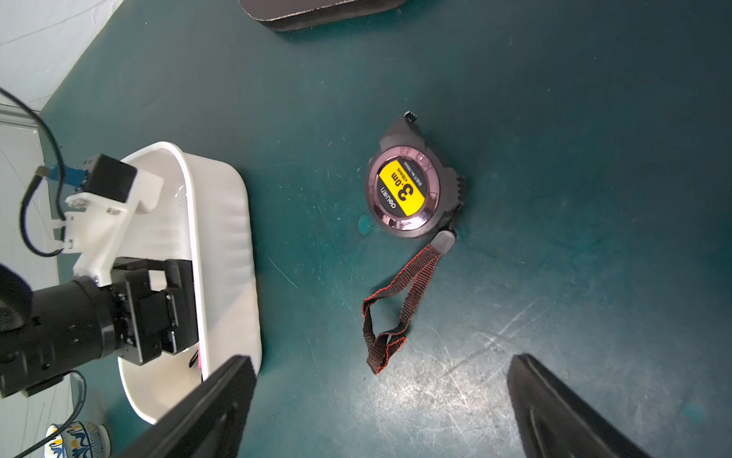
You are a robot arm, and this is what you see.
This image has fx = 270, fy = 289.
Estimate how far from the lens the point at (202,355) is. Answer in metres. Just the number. 0.235
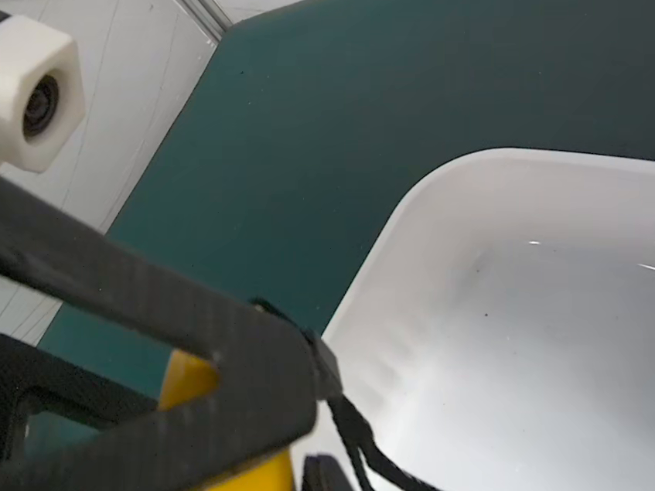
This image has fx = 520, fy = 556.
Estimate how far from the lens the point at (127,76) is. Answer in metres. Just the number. 0.656
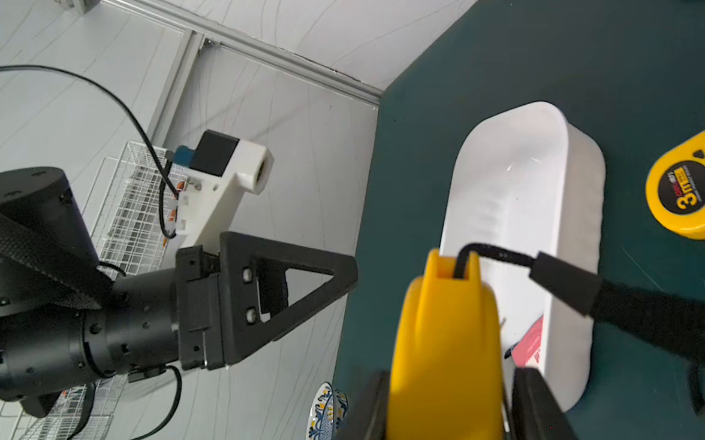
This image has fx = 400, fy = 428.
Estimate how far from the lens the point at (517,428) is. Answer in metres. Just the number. 0.089
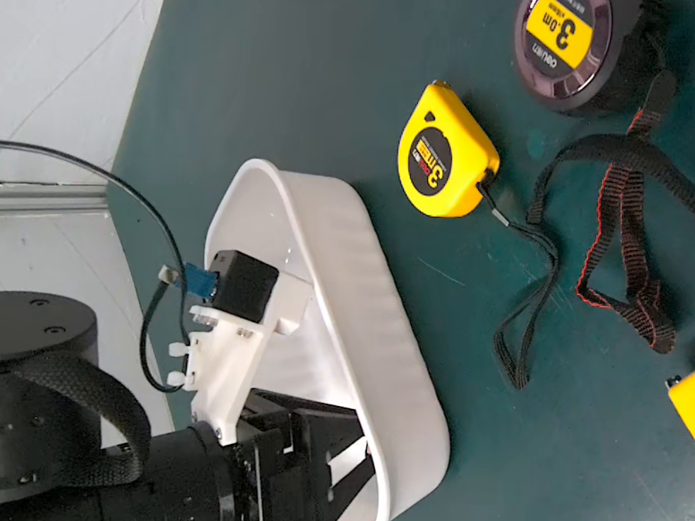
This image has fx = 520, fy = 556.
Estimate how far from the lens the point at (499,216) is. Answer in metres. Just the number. 0.271
